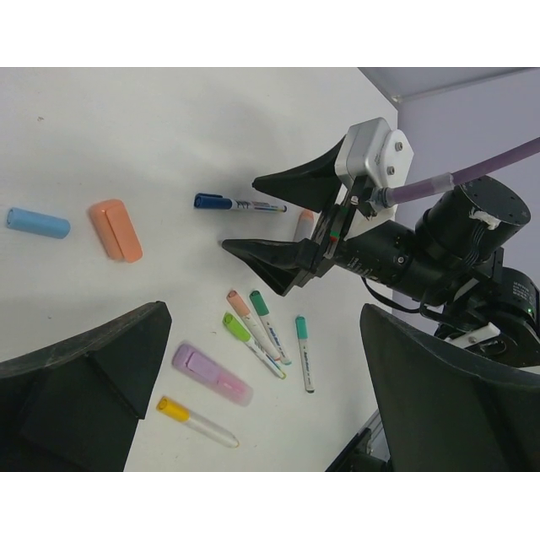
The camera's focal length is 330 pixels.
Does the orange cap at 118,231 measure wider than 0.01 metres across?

yes

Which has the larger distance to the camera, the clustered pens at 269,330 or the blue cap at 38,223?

the clustered pens

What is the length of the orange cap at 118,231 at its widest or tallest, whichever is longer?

0.046 metres

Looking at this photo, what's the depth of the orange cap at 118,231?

0.229 metres

